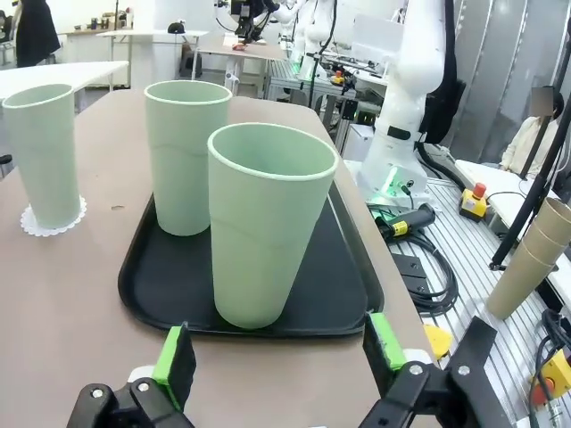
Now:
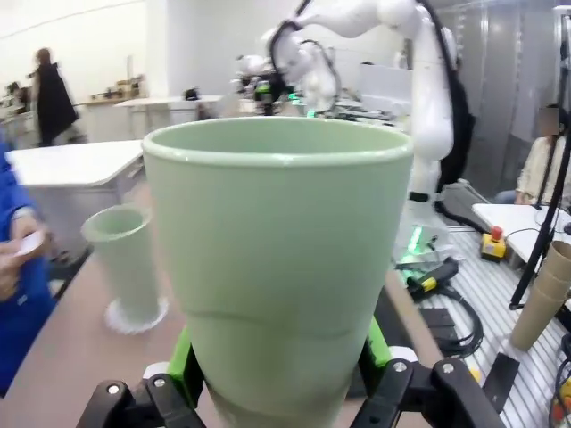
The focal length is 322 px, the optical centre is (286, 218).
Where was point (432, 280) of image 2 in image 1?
[403, 224]
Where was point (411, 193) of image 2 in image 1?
[390, 128]
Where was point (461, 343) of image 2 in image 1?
[433, 299]
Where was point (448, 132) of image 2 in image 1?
[439, 64]
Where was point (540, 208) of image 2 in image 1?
[525, 178]
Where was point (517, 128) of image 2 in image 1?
[506, 107]
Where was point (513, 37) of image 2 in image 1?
[519, 16]
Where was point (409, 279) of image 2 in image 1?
[378, 219]
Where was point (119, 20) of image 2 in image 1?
out of view
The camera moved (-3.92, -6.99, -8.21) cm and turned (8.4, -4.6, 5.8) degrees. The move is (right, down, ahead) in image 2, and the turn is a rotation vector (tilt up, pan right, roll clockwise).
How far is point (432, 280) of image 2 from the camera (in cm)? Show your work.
In image 1: (403, 224)
Lens distortion: too large to triangulate
Depth ≈ 71.7 cm
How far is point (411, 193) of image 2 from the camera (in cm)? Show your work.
In image 1: (390, 128)
Lens distortion: too large to triangulate
Depth ≈ 82.7 cm
